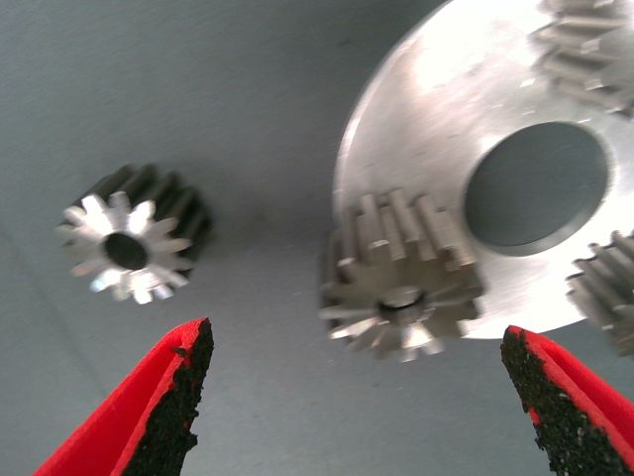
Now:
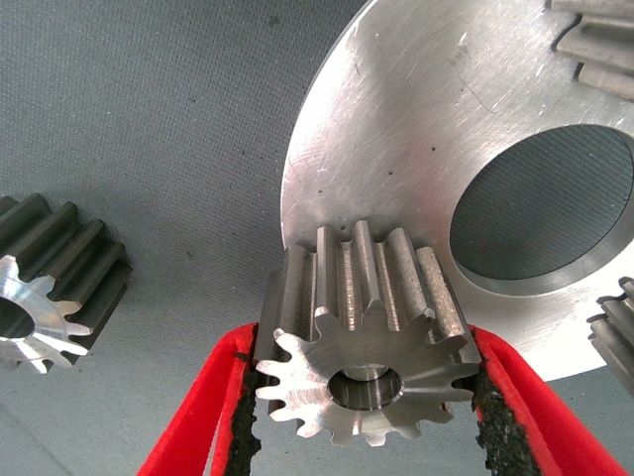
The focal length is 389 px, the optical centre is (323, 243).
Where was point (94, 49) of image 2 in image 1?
[214, 58]
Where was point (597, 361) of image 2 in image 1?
[576, 318]
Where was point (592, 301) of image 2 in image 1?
[569, 262]
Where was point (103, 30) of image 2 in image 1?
[223, 45]
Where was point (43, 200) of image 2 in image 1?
[155, 168]
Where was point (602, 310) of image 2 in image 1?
[578, 272]
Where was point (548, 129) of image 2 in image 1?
[534, 124]
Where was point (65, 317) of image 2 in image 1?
[175, 253]
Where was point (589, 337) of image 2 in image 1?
[569, 295]
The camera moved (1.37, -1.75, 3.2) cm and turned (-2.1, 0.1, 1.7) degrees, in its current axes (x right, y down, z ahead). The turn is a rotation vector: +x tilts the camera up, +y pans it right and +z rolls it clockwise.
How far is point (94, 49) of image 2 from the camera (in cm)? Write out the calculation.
Same point in image 1: (214, 58)
Lens distortion: small
With the camera's turn undone = (214, 58) rotated by (2.1, -0.1, -1.7) degrees = (206, 44)
Parallax in x = 206 - 94 = 112 px
Pixels from centre = 206 - 323 = -117 px
Depth = (focal length × move right - pixels from centre × move ahead) / parallax = (389 × 1.37 - (-117) × 3.2) / 112 = (532.93 - (-374.4)) / 112 = 907.33 / 112 = 8.1 cm
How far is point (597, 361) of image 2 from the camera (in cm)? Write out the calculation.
Same point in image 1: (576, 318)
Lens distortion: small
With the camera's turn undone = (576, 318) rotated by (2.1, -0.1, -1.7) degrees = (575, 296)
Parallax in y = 296 - 361 = -65 px
Pixels from centre = 296 - 243 = 53 px
Depth = (focal length × move down - pixels from centre × move ahead) / parallax = (389 × (-1.75) - 53 × 3.2) / (-65) = (-680.75 - 169.6) / (-65) = -850.35 / (-65) = 13.1 cm
